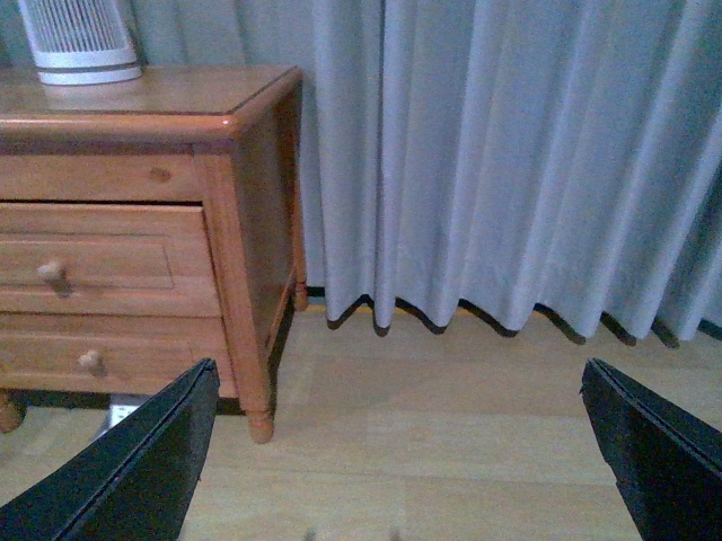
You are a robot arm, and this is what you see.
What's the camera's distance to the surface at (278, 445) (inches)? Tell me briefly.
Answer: Maybe 28.4 inches.
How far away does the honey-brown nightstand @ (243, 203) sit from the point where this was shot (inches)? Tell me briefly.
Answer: The camera is 19.1 inches from the honey-brown nightstand @ (243, 203).
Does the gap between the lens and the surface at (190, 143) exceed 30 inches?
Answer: Nope
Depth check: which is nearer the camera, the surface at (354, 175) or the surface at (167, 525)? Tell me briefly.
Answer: The surface at (167, 525) is the nearer one.
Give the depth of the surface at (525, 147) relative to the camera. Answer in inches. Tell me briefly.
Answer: Close to 29.6 inches.
